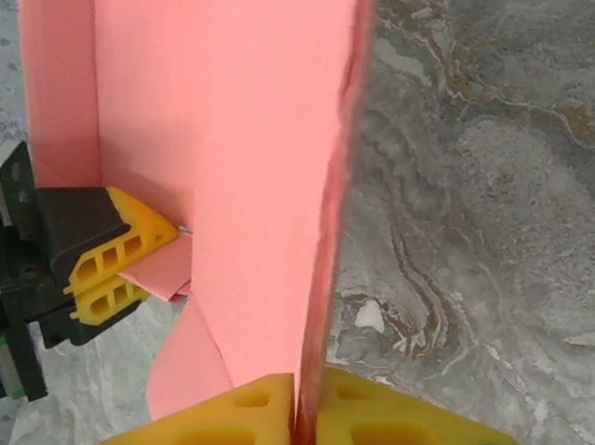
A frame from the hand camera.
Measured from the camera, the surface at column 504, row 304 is 248 mm away.
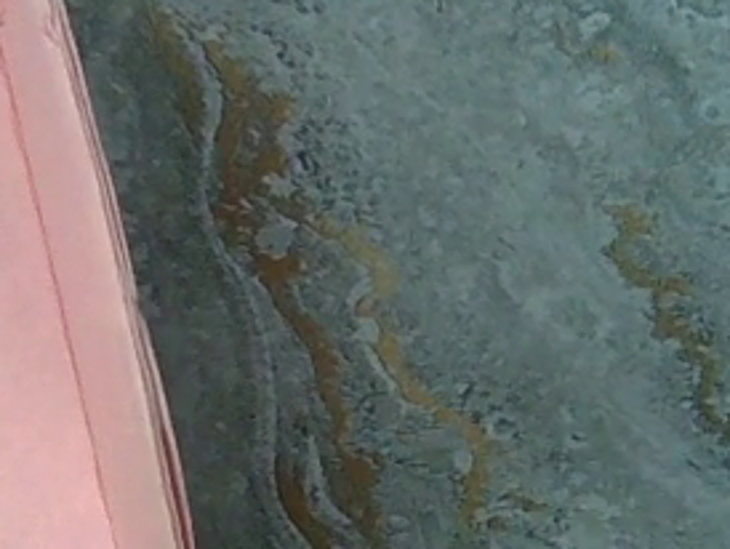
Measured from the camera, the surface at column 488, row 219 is 135 mm away.
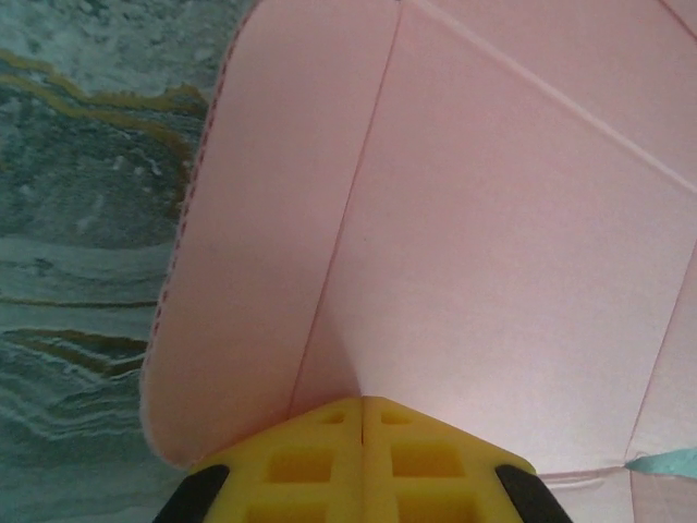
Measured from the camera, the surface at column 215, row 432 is 81 mm away.
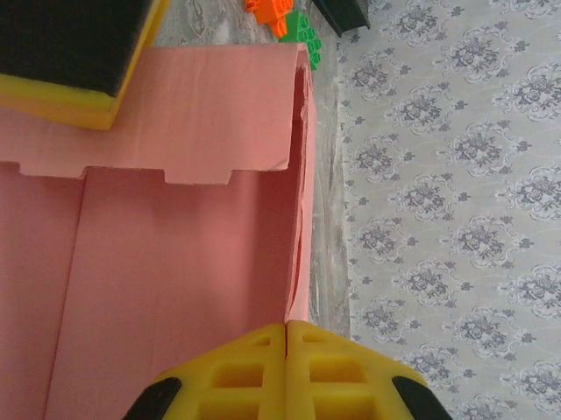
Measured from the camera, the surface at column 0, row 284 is 118 mm away.
